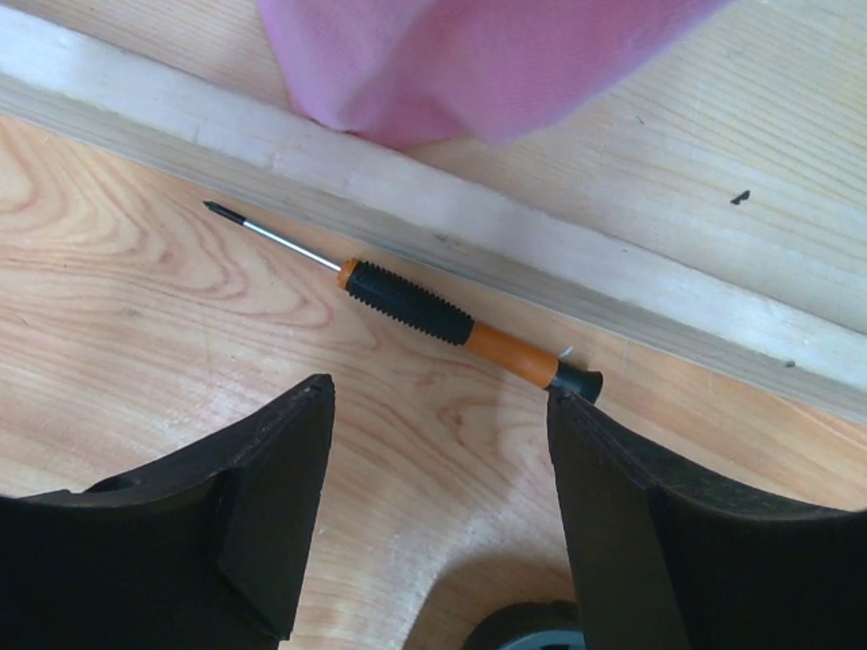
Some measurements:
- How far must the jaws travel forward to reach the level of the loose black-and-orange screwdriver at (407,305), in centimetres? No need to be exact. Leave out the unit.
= 3
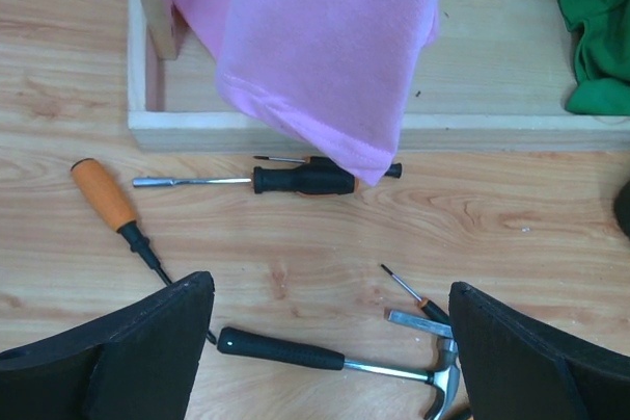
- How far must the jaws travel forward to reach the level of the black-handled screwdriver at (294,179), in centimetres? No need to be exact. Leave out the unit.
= 19
